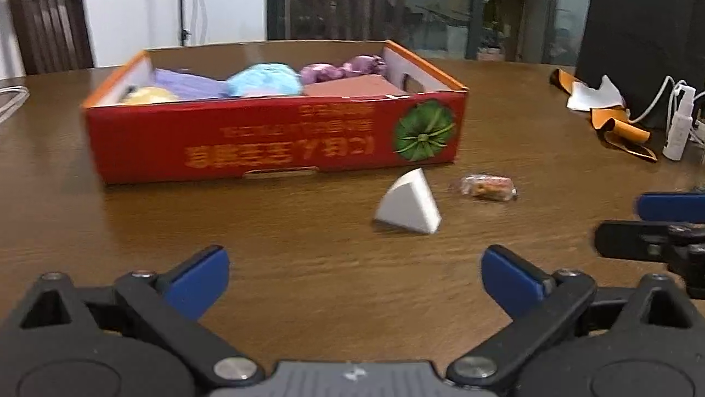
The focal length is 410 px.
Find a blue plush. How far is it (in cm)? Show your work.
Location: (264, 80)
Opposite edges: (225, 81), (299, 79)
Size in pixels = √((299 - 225)² + (81 - 79)²) = 74 px
Physical size ≈ 8.8 cm
Depth = focal length × physical size / size in pixels = 410 × 8.8 / 74 = 48.8 cm
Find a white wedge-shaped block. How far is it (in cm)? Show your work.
Location: (410, 203)
Opposite edges: (404, 229), (420, 169)
Size in pixels = √((420 - 404)² + (229 - 169)²) = 62 px
Physical size ≈ 4.4 cm
Depth = focal length × physical size / size in pixels = 410 × 4.4 / 62 = 29.1 cm
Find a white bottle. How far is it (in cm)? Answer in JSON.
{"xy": [680, 126], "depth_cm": 39.8}
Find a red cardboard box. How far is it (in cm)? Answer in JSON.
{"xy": [271, 139], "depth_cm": 32.0}
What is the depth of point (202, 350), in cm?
6.3
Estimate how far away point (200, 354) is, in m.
0.062
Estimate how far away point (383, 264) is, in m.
0.249
